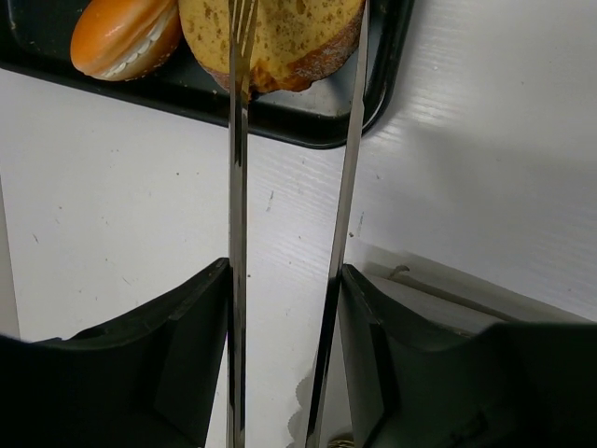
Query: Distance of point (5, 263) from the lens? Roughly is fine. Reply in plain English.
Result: Point (5, 263) sits 16 in from the camera.
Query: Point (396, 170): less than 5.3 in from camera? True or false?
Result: False
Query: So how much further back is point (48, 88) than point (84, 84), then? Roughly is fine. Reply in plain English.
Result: Measured from the camera, point (48, 88) sits behind point (84, 84) by 2 in.
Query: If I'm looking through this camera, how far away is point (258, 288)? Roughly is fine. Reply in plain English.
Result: The depth of point (258, 288) is 11 in.
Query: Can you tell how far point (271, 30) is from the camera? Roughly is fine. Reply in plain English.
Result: Point (271, 30) has a depth from the camera of 7 in.
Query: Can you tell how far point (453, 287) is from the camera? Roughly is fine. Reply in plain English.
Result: Along the camera's viewing axis, point (453, 287) is 9 in out.
